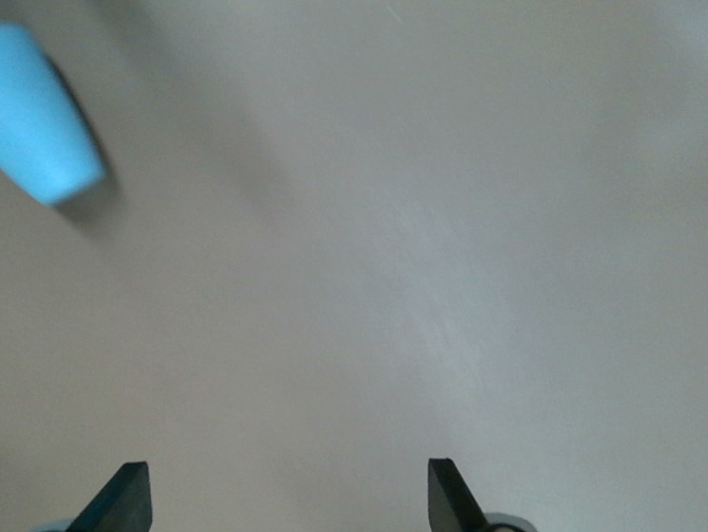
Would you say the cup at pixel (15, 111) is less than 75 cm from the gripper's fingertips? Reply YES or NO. YES.
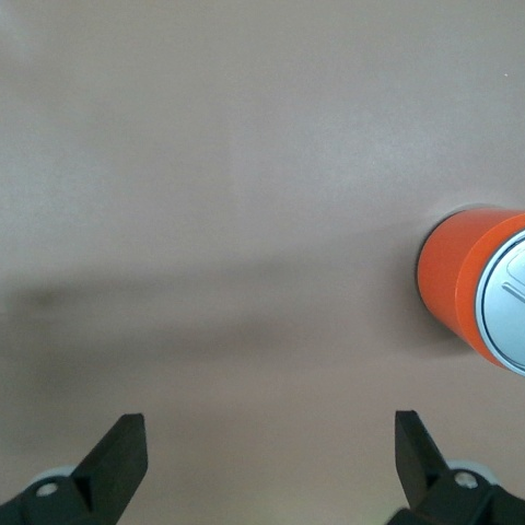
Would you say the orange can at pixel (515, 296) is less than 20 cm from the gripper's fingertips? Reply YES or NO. NO.
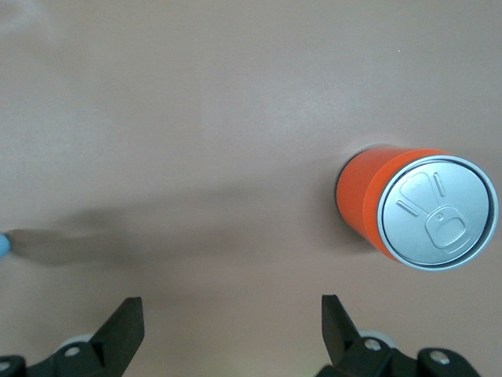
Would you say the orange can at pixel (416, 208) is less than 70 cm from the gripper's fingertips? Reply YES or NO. YES.
